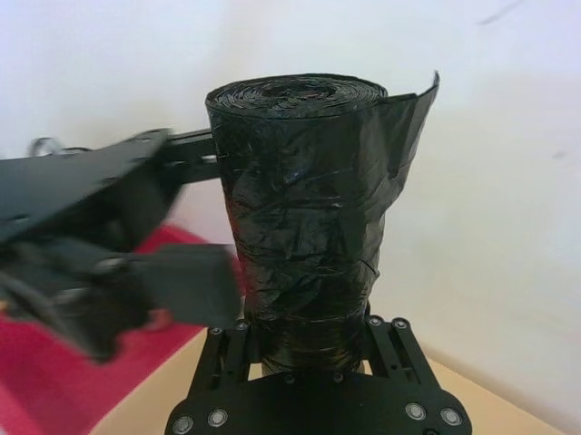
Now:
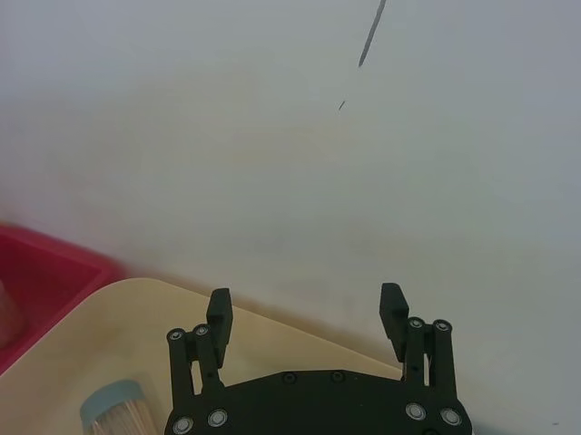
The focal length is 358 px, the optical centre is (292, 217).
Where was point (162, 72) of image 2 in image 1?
hidden
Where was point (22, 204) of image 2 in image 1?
[190, 210]
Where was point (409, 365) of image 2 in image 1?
on the gripper
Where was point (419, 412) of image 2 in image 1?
on the gripper
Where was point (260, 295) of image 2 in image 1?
hidden
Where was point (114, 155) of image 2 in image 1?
hidden
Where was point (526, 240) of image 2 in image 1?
out of view
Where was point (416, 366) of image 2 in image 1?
on the gripper
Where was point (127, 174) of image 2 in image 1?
hidden
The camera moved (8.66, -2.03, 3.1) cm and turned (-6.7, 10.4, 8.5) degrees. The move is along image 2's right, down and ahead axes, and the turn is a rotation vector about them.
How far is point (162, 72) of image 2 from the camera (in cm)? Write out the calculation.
Match in image 1: hidden, so can't triangulate
Estimated depth ≈ 23.3 cm
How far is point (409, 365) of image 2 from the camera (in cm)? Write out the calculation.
Match in image 1: it moves with the camera, so can't triangulate
Estimated depth ≈ 13.2 cm
